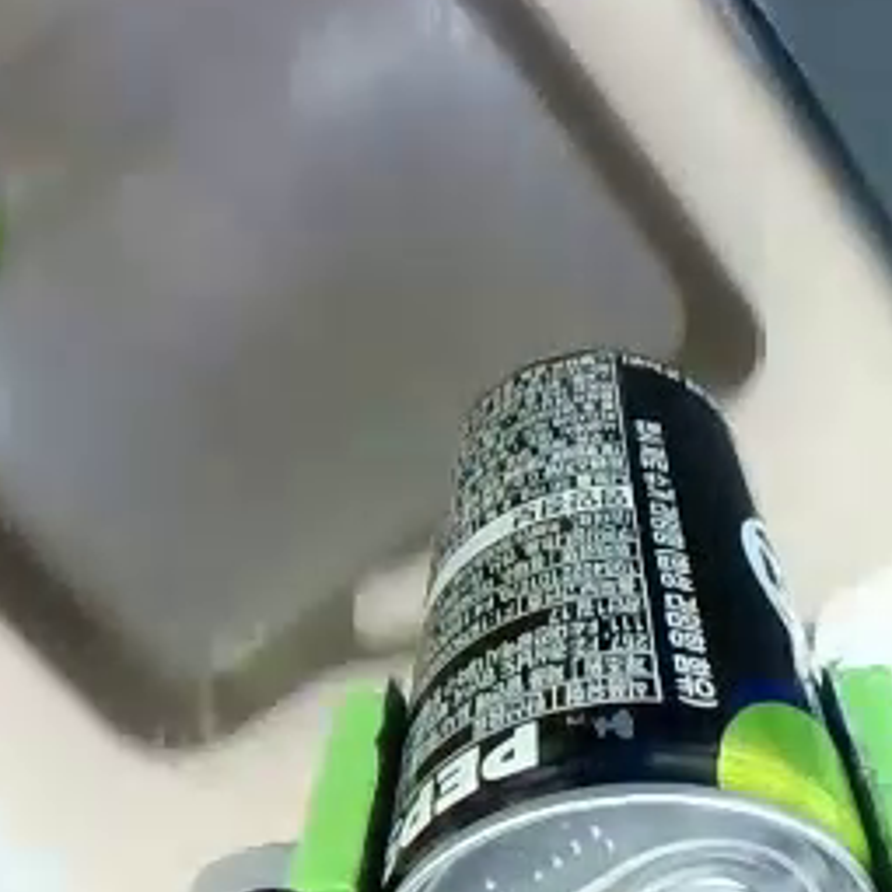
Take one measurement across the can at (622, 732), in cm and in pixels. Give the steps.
True size: about 4.4 cm
Edge pixels: (392, 802), (811, 676)
Size in the image = sqrt((811 - 392)^2 + (802 - 676)^2) = 438 px
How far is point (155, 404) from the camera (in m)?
0.43
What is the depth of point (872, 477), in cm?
46.7
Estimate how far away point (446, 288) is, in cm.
42.4
